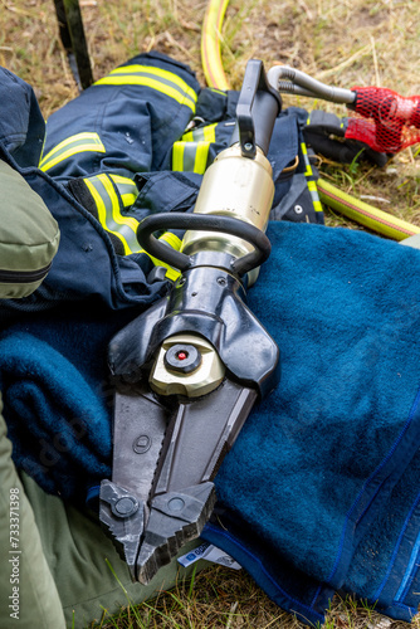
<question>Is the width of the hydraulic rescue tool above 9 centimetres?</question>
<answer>Yes.</answer>
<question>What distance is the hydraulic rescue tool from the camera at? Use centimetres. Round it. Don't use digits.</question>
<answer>One hundred twenty-two centimetres.</answer>
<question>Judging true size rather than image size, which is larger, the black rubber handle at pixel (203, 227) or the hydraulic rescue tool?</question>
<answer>The hydraulic rescue tool.</answer>
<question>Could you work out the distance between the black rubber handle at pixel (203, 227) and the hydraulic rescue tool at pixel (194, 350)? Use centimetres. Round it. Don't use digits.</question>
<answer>Eighteen centimetres.</answer>
